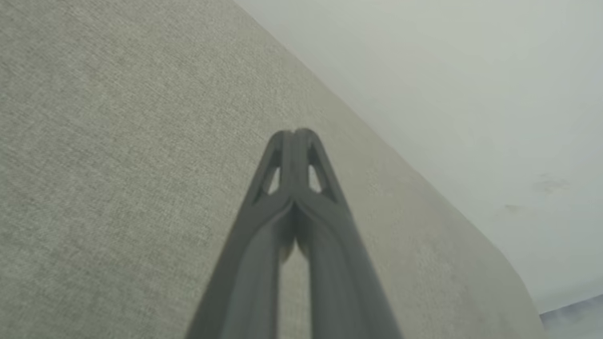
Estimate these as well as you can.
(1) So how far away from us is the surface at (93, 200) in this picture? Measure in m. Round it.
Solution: about 0.18 meters
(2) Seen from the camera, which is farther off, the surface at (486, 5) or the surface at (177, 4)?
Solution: the surface at (486, 5)
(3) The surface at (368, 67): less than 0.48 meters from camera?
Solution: no
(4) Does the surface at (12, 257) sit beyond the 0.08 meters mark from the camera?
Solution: yes
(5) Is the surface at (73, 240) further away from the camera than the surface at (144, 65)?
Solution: no
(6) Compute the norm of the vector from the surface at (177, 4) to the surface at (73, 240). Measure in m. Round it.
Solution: about 0.20 meters
